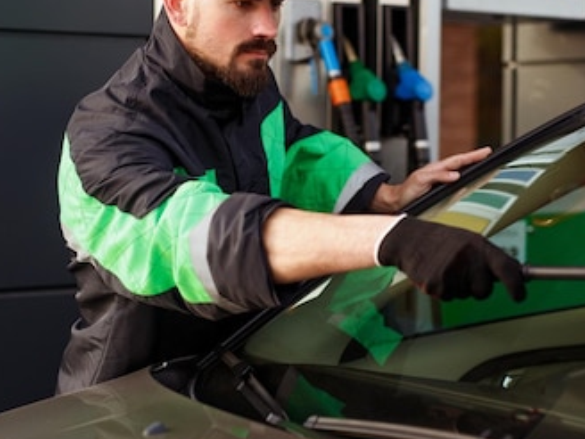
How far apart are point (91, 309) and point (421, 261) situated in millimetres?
1077

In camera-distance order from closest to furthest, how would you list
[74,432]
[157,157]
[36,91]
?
[74,432] → [157,157] → [36,91]

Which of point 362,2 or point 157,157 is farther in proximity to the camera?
point 362,2

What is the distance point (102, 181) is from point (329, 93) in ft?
8.21

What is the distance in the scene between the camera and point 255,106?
3071 millimetres

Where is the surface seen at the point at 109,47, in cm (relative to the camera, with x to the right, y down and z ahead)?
(-59, -55, 494)

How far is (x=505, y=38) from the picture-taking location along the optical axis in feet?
26.0

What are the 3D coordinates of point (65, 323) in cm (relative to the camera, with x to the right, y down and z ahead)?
(-73, 33, 490)

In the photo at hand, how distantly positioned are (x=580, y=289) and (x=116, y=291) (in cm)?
82

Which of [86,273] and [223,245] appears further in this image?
[86,273]

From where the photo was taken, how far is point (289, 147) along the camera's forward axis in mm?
3268

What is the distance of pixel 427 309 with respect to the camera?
2523 millimetres

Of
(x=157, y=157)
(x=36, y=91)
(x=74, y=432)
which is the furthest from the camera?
(x=36, y=91)

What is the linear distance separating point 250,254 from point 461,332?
1.43 ft

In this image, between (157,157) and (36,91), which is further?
(36,91)

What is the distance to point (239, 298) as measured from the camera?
91.6 inches

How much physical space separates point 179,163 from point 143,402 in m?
0.57

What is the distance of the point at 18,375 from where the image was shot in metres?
4.81

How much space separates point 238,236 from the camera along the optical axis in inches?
89.9

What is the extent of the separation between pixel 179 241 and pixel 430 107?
311cm

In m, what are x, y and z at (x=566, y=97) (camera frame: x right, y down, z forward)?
(1.37, -0.61, 7.58)

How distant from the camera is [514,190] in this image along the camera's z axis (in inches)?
105

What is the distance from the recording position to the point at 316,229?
2205 mm
